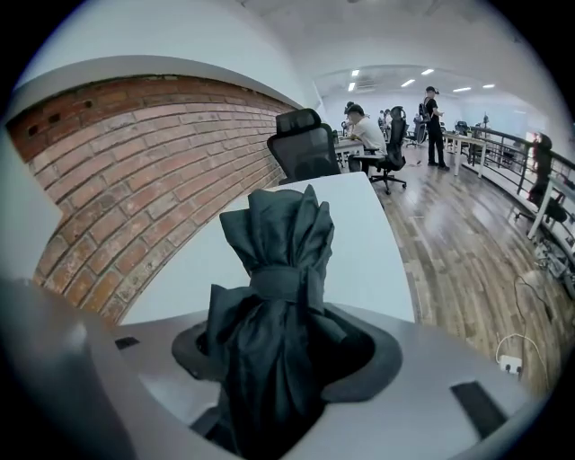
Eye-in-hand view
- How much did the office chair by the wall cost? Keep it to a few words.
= Can't tell from the photo.
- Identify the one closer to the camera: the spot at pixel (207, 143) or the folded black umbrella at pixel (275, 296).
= folded black umbrella at pixel (275, 296)
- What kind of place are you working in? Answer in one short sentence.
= I'm in an open office or workshop space with a brick wall on one side.
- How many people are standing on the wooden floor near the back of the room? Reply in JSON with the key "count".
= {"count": 1}
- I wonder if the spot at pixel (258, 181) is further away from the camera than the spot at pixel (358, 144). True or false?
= false
